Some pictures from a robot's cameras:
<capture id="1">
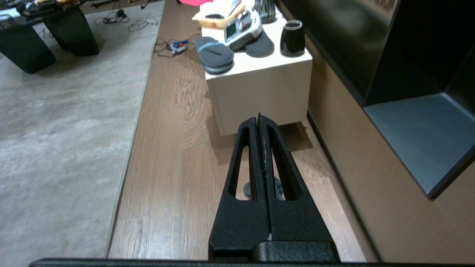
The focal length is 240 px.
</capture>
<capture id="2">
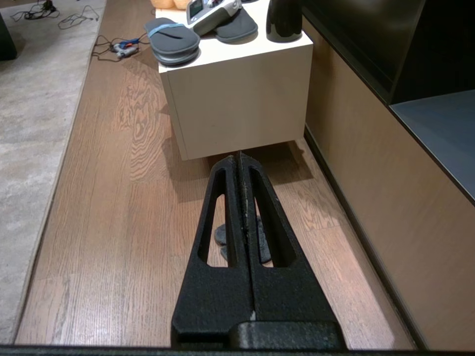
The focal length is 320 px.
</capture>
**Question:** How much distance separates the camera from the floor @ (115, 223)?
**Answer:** 0.94 m.

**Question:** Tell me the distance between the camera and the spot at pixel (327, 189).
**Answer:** 0.99 m.

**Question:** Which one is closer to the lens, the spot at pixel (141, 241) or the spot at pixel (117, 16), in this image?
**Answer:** The spot at pixel (141, 241).

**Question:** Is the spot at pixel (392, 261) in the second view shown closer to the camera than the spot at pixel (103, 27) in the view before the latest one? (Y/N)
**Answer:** Y.

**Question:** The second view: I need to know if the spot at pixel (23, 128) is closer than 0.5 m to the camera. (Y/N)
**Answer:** N.

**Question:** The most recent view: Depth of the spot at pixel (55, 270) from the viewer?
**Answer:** 0.84 m.

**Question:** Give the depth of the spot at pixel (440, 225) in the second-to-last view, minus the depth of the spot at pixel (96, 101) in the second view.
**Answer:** -0.95 m.

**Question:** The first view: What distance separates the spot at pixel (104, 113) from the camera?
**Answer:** 1.41 m.

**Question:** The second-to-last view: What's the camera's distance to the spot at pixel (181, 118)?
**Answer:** 1.30 m.

